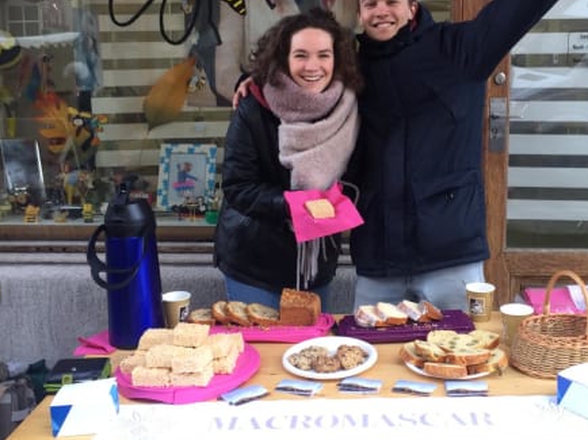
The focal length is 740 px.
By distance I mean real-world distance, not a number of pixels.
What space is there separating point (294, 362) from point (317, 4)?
2440 millimetres

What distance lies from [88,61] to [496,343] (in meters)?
3.03

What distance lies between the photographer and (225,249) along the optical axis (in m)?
2.91

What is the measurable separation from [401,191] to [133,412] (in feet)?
4.00

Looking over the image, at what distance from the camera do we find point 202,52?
4.15 metres

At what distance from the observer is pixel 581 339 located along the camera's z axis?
2014mm

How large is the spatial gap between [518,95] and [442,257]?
1501mm

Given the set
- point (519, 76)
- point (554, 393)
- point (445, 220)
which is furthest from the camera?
point (519, 76)

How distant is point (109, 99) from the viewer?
4281mm

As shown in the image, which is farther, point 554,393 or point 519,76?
point 519,76

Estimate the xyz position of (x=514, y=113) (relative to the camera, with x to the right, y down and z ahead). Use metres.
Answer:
(1.16, -0.56, 3.79)

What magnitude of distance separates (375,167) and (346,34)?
1.63 ft

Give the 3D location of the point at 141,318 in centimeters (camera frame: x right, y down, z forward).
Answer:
(-48, 31, 237)

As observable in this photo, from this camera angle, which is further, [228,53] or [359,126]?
[228,53]

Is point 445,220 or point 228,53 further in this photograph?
point 228,53

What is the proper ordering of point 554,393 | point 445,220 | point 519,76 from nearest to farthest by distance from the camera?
1. point 554,393
2. point 445,220
3. point 519,76

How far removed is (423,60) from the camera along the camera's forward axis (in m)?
2.58

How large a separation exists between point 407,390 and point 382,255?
825mm

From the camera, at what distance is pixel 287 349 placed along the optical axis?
7.52 ft

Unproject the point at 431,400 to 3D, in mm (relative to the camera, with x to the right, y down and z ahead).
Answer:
(364, 475, 1946)

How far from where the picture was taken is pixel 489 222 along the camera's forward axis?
3816mm

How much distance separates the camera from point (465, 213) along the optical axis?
8.73ft

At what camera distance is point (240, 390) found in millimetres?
2026
